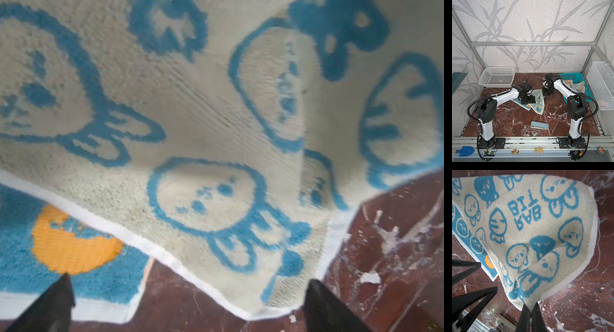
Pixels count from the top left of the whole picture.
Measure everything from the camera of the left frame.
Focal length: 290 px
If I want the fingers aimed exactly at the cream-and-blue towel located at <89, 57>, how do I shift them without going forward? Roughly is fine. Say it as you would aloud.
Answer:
left: three centimetres and up: seven centimetres
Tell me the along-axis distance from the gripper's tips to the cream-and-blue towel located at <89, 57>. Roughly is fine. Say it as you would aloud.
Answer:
four centimetres
